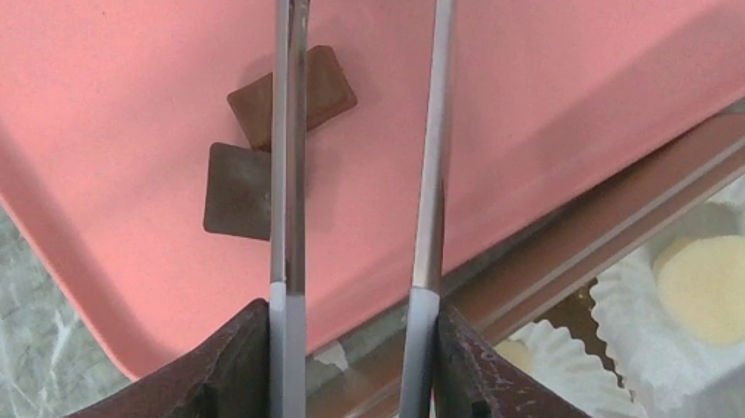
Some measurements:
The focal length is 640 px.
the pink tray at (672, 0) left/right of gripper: Right.
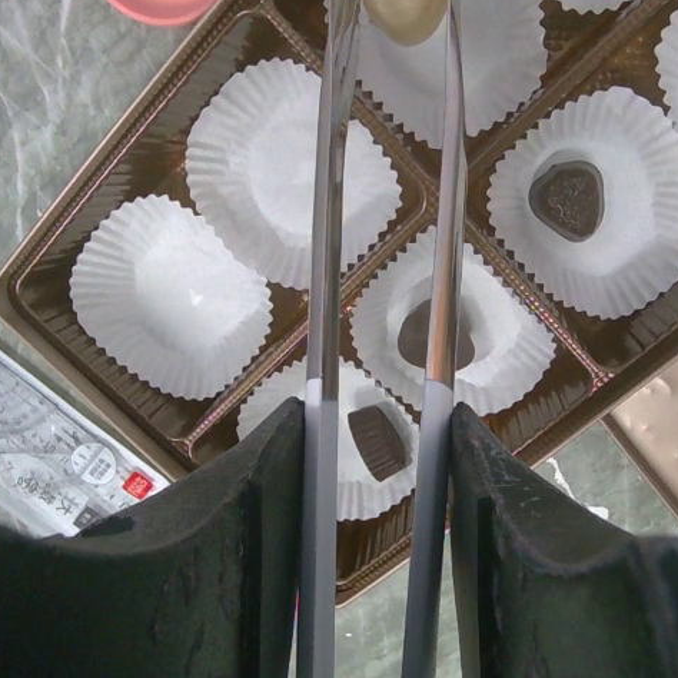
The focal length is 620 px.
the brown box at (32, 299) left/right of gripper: Left.
